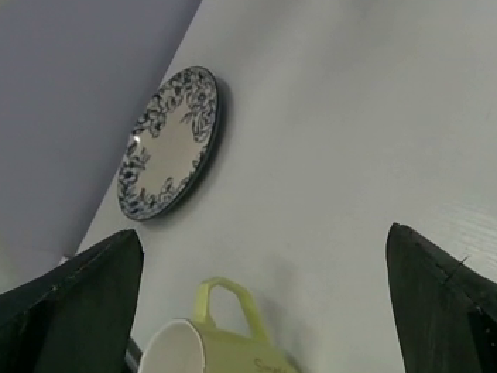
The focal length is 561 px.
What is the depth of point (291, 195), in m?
0.532
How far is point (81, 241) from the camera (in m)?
0.883
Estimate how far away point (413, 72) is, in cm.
47.9
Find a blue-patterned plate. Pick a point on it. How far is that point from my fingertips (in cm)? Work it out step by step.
Where the fingertips would meet: at (264, 236), depth ≈ 14.9 cm
Blue-patterned plate: at (171, 143), depth ≈ 72.9 cm
Ahead = object depth - fingertip depth = 72.9 - 14.9 = 58.0 cm
Right of the fingertips ≈ -14.1 cm
Down from the fingertips ≈ -4.6 cm
Straight-line distance = √(ahead² + right² + down²) = √(58.0² + (-14.1)² + (-4.6)²) = 59.9 cm
